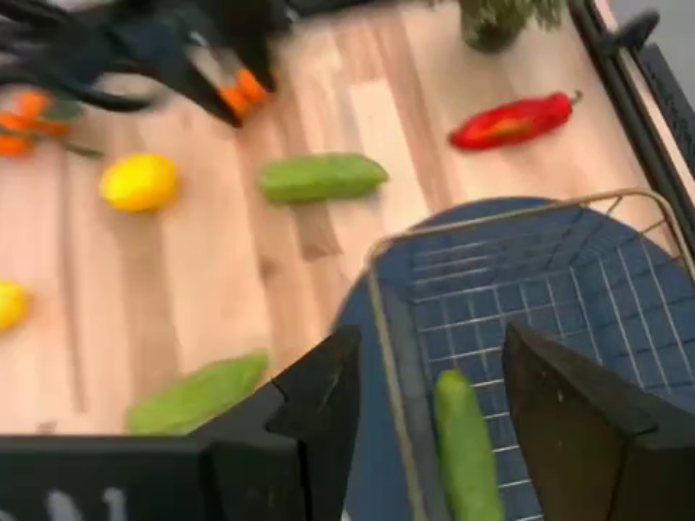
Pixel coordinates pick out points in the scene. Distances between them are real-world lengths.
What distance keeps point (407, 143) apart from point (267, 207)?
6.32 inches

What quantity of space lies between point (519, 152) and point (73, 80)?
39.1 cm

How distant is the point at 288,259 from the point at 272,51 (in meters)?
0.25

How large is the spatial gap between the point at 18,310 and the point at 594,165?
580 mm

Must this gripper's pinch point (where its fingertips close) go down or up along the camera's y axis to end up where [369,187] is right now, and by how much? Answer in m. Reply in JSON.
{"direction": "up", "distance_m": 0.091}

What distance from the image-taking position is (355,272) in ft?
1.50

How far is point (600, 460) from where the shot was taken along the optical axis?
2.47 inches

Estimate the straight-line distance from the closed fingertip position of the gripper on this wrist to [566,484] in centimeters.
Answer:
4.2

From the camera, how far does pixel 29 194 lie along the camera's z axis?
524 millimetres

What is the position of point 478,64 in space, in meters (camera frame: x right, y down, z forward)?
(0.147, -0.219, 0.512)

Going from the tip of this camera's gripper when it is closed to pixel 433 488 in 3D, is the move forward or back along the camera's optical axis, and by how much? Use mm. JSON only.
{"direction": "forward", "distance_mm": 283}

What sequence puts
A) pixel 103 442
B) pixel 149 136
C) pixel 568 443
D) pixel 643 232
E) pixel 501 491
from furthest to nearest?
1. pixel 149 136
2. pixel 643 232
3. pixel 501 491
4. pixel 568 443
5. pixel 103 442

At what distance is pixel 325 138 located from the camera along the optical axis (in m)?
0.51

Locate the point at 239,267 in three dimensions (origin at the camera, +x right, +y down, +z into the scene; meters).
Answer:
(-0.105, 0.006, 0.474)

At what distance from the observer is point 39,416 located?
0.45 metres

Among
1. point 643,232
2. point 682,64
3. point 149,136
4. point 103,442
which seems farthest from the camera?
point 682,64

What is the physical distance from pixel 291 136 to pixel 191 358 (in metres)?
0.25

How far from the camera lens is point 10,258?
0.50 meters

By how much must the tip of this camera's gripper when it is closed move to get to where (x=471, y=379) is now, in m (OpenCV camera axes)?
(0.092, 0.089, 0.307)

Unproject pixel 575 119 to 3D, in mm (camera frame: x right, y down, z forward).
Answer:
(243, -151, 480)

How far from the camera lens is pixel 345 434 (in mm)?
87

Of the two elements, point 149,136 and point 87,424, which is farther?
point 149,136

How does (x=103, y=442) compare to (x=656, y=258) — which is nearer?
(x=103, y=442)

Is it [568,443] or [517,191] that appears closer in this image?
[568,443]

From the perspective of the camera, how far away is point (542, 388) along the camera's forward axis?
0.08m

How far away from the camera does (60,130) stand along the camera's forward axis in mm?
528

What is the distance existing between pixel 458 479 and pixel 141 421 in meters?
0.26
